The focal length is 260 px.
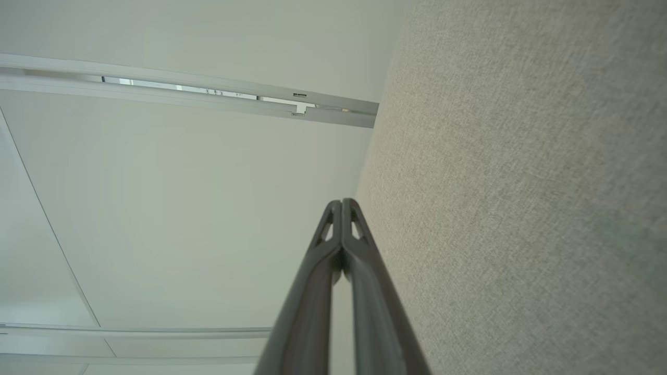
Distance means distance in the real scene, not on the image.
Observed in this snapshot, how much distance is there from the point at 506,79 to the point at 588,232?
97 mm

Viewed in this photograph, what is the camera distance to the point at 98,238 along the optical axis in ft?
2.48

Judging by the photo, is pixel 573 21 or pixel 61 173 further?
pixel 61 173

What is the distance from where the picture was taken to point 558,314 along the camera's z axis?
122mm

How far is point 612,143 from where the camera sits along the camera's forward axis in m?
0.10

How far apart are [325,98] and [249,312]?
853 millimetres

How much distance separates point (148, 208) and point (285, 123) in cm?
47.6

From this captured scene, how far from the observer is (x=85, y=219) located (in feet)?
2.37

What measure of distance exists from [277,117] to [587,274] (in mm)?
668

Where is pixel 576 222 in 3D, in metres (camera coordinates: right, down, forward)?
(0.112, 0.017, 0.116)

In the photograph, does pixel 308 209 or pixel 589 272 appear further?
pixel 308 209

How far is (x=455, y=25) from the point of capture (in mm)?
211

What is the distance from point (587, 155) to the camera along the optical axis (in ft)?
0.37

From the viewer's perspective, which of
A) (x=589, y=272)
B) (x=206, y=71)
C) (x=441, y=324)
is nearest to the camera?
(x=589, y=272)

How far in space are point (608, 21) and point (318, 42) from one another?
0.61 meters

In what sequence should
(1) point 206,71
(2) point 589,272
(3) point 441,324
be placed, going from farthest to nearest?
(1) point 206,71 → (3) point 441,324 → (2) point 589,272

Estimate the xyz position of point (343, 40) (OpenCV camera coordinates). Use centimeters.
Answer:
(2.2, -35.6, 62.5)

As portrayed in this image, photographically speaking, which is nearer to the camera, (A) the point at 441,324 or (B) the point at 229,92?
(A) the point at 441,324

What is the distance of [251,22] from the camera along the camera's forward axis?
580 mm

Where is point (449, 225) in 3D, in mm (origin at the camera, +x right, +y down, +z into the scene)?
(90, 31, 200)

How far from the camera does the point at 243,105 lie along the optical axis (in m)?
0.65

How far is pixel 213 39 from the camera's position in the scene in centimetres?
58.5

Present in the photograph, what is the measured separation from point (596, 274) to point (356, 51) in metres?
0.65
